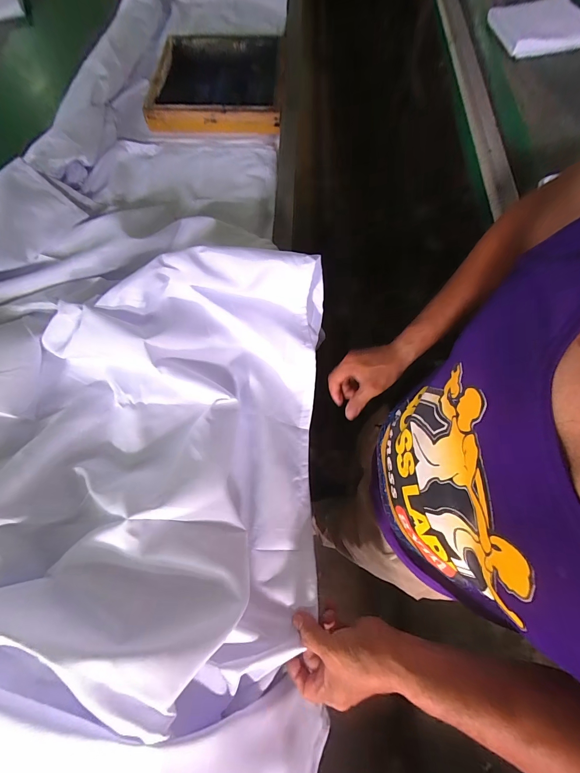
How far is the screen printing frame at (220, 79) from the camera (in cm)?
77.9
